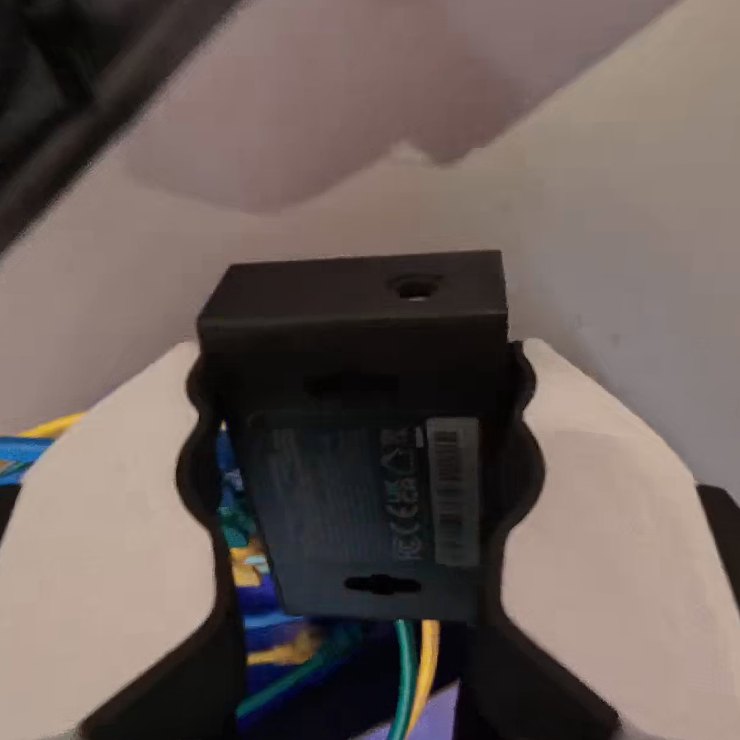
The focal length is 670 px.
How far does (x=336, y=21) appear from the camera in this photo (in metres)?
0.285

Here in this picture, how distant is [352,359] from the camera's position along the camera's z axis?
0.366 ft

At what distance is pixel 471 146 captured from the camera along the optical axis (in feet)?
0.924

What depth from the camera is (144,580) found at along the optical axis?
0.245ft

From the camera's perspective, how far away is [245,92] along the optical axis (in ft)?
0.982
